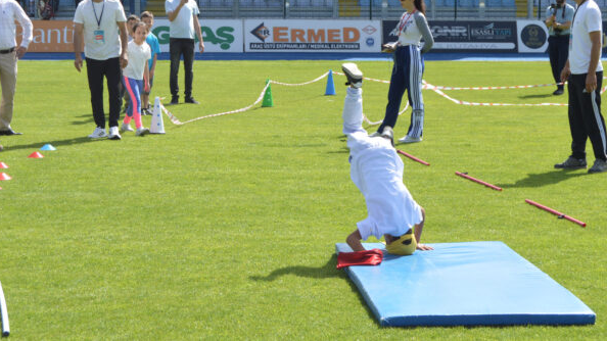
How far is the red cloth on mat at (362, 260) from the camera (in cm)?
579.3
